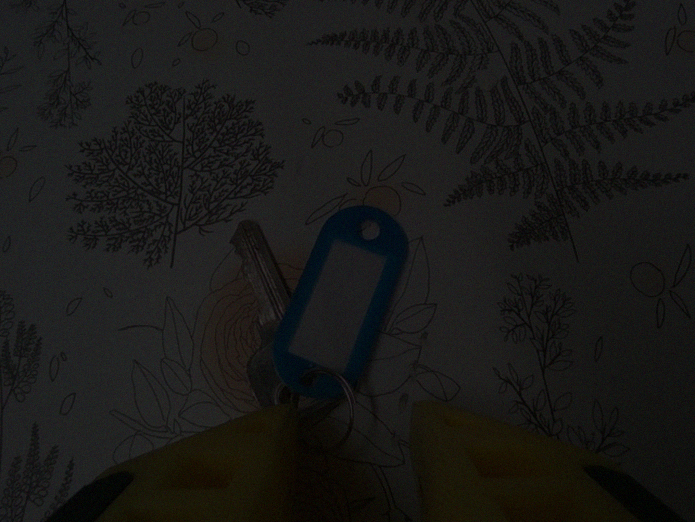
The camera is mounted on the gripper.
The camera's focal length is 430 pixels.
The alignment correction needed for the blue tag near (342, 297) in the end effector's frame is 0.3 centimeters to the left and 2.0 centimeters up.
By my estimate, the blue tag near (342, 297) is 10.3 centimeters from the camera.
